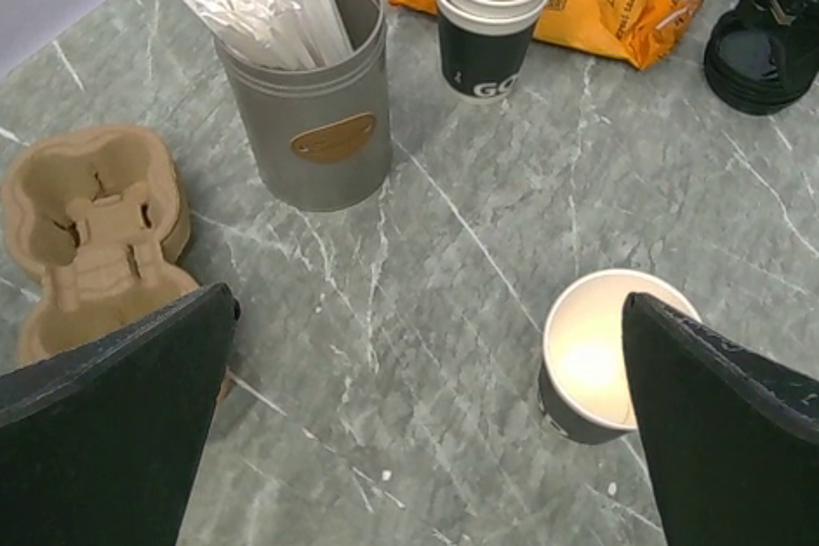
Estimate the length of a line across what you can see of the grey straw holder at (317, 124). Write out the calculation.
Actual size ≈ 9.8 cm
Opposite edges: (240, 112), (385, 60)
Apparent size = √((385 - 240)² + (112 - 60)²) = 154 px
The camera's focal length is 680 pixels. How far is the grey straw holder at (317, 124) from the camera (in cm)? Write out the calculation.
Depth = focal length × actual size / apparent size = 680 × 9.8 / 154 = 43.3 cm
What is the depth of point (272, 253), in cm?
49.5
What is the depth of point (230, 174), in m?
0.525
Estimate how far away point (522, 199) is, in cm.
52.7
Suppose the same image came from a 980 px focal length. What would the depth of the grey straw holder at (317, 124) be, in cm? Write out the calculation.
Depth = focal length × actual size / apparent size = 980 × 9.8 / 154 = 62.4 cm
